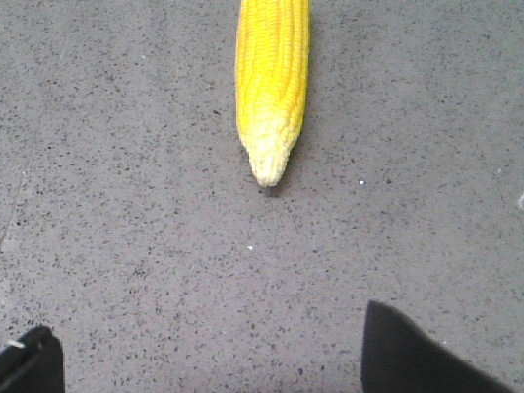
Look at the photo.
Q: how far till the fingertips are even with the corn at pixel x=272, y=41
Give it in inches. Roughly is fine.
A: The corn is 10 inches ahead.
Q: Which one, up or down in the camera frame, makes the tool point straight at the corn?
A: Direction: up.
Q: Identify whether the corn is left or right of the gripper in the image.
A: For the corn, it's right.
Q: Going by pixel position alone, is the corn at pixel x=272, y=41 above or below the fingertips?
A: In the 2D image, the corn at pixel x=272, y=41 is above the fingertips.
